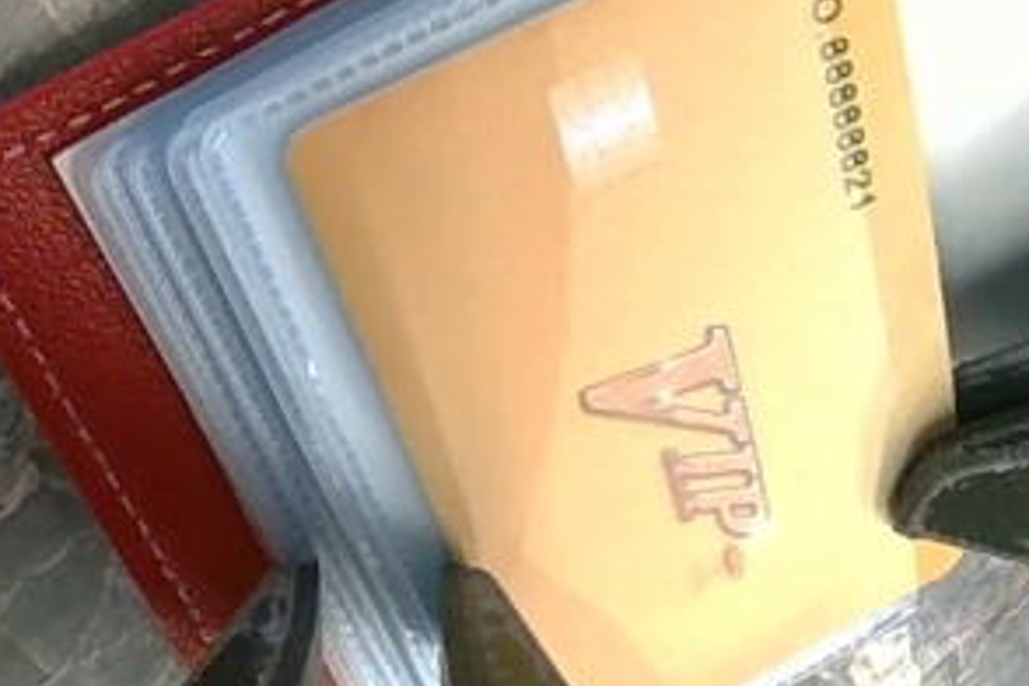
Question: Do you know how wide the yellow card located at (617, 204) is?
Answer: 5.4 cm

